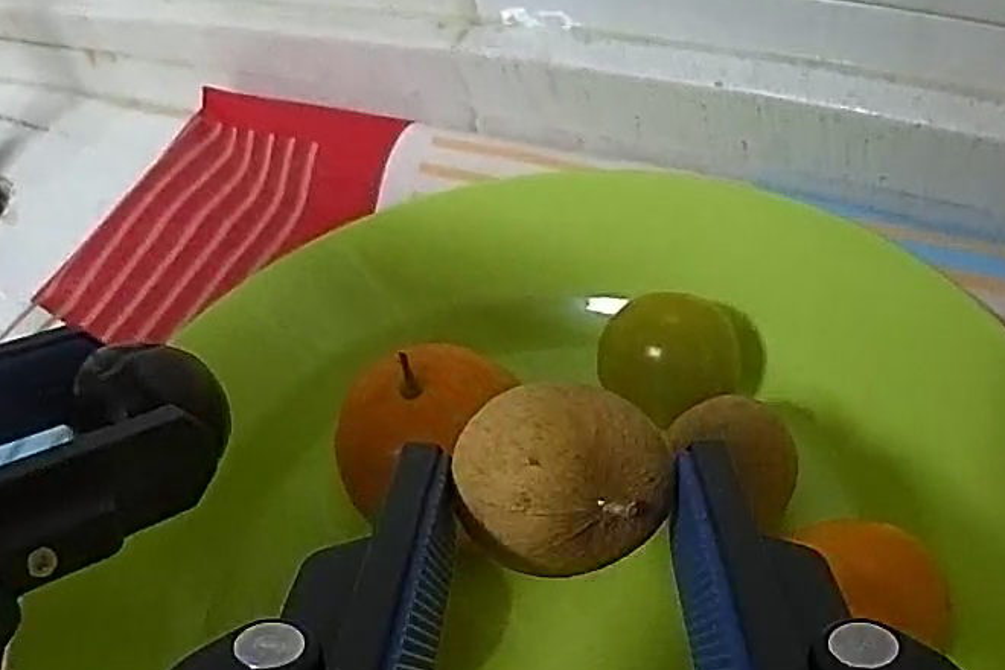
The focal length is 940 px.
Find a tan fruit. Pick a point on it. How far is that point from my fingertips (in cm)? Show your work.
Where the fingertips would meet: at (568, 475), depth ≈ 12.9 cm
Tan fruit: at (561, 471), depth ≈ 10.6 cm
Forward = object depth - fingertip depth = 10.6 - 12.9 = -2.3 cm
Right of the fingertips ≈ -0.1 cm
Down from the fingertips ≈ -0.7 cm
Straight-line distance = sqrt(forward^2 + right^2 + down^2) = sqrt((-2.3)^2 + (-0.1)^2 + (-0.7)^2) = 2.4 cm
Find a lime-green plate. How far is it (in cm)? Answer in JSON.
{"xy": [925, 416], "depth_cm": 17.4}
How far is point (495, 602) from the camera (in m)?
0.173
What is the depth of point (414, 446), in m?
0.114
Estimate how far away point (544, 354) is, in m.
0.215
